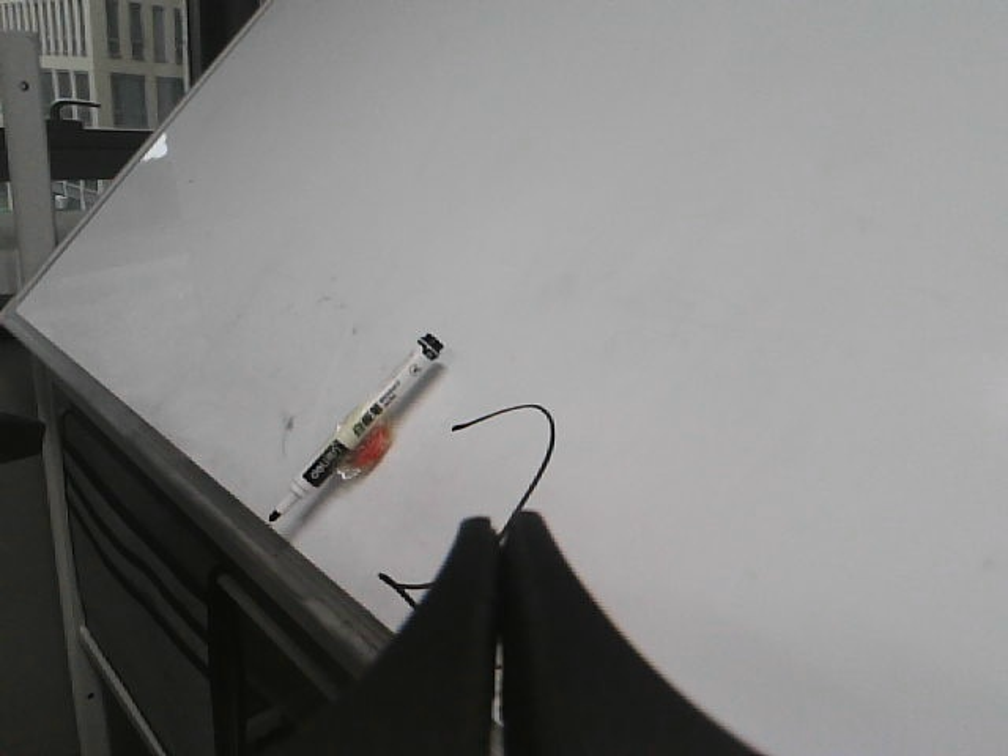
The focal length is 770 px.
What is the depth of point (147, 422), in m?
0.59
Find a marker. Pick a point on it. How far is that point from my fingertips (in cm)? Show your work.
Where the fingertips would meet: at (514, 571), depth ~ 11.7 cm
Marker: at (355, 426), depth ~ 43.1 cm
Forward = object depth - fingertip depth = 43.1 - 11.7 = 31.4 cm
Right of the fingertips ~ -8.7 cm
Down from the fingertips ~ 0.4 cm
Total distance = sqrt(forward**2 + right**2 + down**2) = sqrt(31.4**2 + (-8.7)**2 + 0.4**2) = 32.6 cm
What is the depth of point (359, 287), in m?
0.54
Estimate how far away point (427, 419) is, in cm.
43.6
